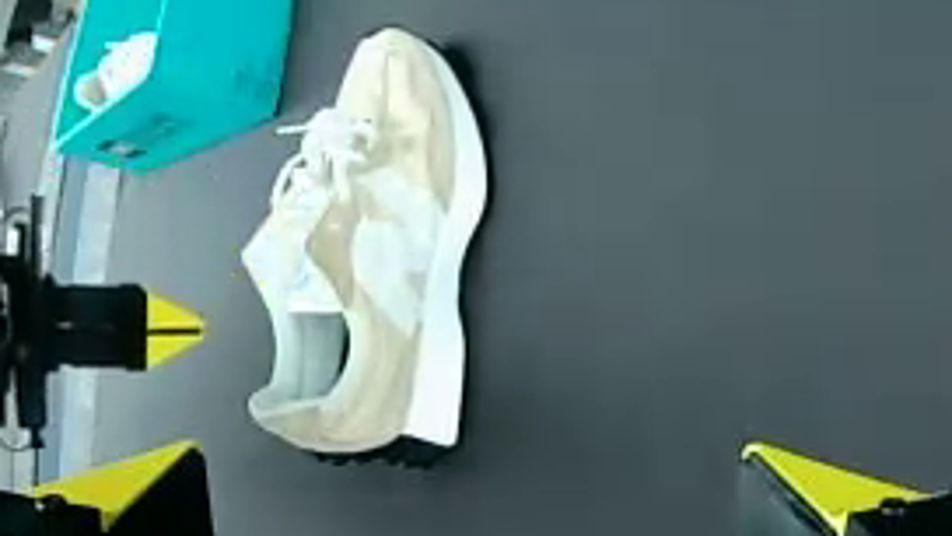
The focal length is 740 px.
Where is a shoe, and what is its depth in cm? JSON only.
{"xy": [365, 246], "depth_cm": 42.1}
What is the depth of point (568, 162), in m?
0.433
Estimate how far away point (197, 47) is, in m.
0.632
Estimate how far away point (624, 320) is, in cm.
38.3
